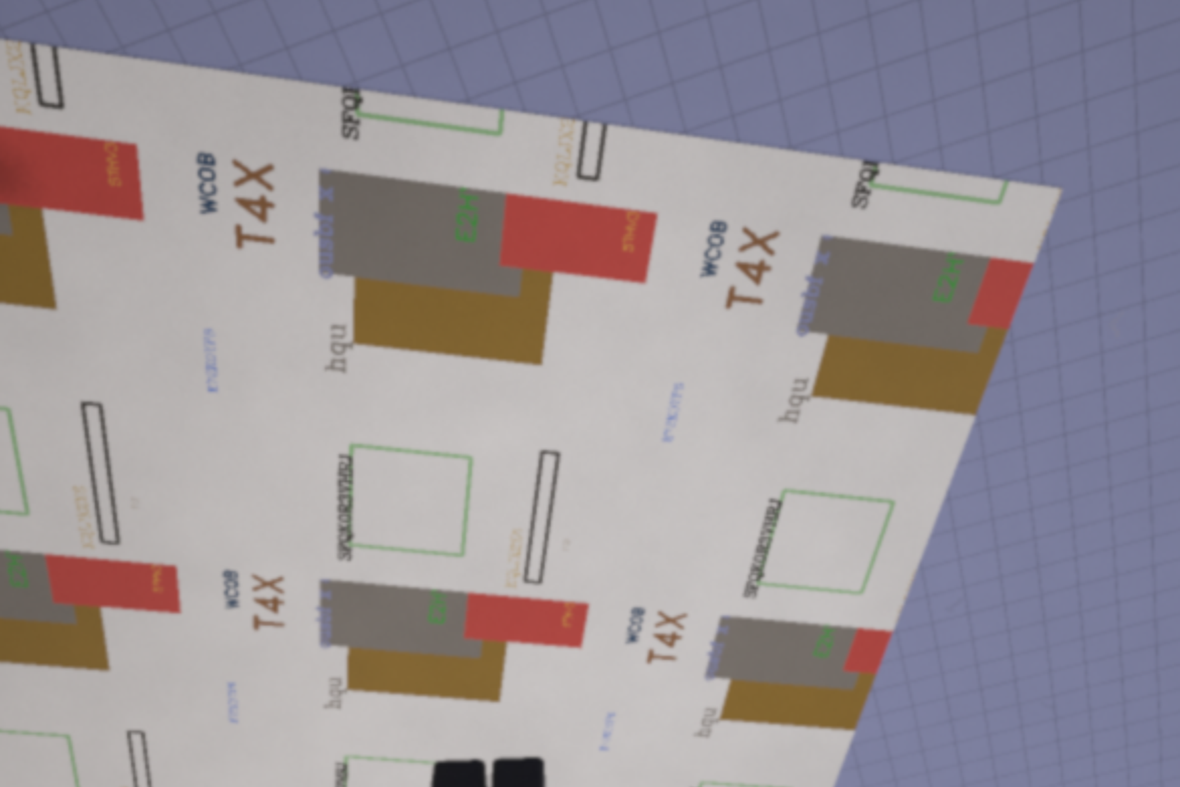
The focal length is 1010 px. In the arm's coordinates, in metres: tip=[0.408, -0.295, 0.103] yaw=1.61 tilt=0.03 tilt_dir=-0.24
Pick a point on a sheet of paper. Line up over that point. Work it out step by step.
Sheet of paper: at (438, 453)
Going straight down, the gripper lands at: (523, 347)
Offset right in the image ~ -0.020 m
Offset up in the image ~ -0.025 m
Image right, in the arm's axes = (cos(yaw), sin(yaw)) = (cos(1.61), sin(1.61)) = (-0.039, 0.999)
Image up, in the arm's axes = (-sin(yaw), cos(yaw)) = (-0.999, -0.039)
Move = offset right * image right + offset up * image up = -0.020 * (-0.039, 0.999) + (-0.025) * (-0.999, -0.039) = (0.026, -0.019) m
New position = tip + move = (0.408, -0.295) + (0.026, -0.019) = (0.434, -0.314) m
Length of the move = sqrt(0.026**2 + (-0.019)**2) = 0.032 m
Lined up before the move (within 0.02 m)? 0.032 >= 0.02, so no
